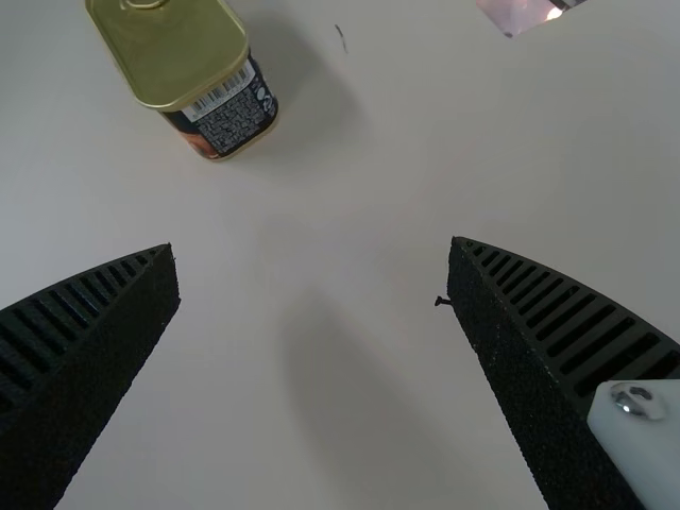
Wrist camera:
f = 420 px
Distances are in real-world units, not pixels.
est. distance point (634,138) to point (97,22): 0.255 meters
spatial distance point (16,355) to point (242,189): 0.150 meters
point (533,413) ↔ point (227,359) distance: 0.140 meters
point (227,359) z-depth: 0.186 meters
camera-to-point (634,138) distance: 0.182 meters
